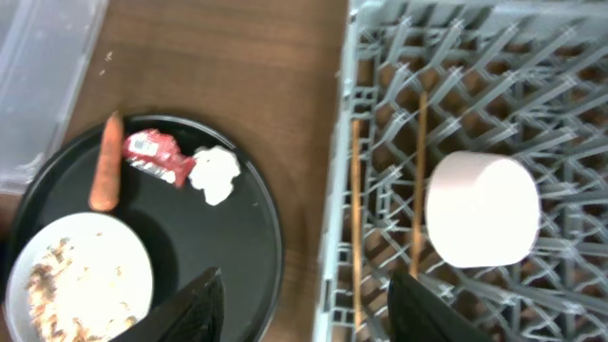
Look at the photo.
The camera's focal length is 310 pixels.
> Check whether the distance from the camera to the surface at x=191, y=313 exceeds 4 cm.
yes
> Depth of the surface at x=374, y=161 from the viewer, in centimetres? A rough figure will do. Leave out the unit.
39
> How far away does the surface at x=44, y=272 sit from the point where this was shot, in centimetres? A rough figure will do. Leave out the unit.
40
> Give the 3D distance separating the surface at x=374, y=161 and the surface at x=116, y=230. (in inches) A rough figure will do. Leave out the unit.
13
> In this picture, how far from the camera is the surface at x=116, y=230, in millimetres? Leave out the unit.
394
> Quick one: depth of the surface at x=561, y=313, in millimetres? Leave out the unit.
335
